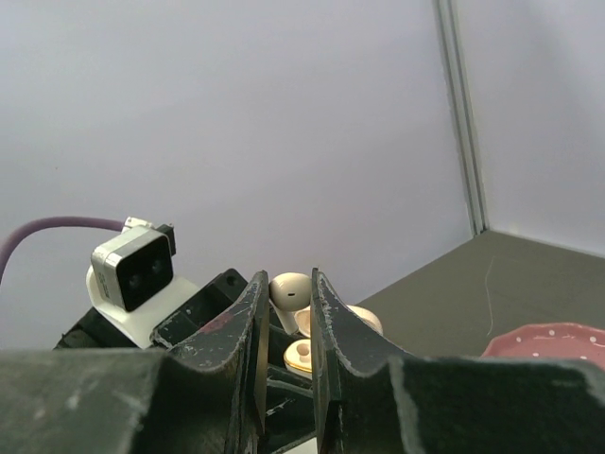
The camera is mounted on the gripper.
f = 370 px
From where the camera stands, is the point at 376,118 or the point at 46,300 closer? The point at 46,300.
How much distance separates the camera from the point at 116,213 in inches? 23.0 in.
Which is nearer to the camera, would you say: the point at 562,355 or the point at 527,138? The point at 562,355.
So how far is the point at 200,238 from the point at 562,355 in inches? 22.0 in.
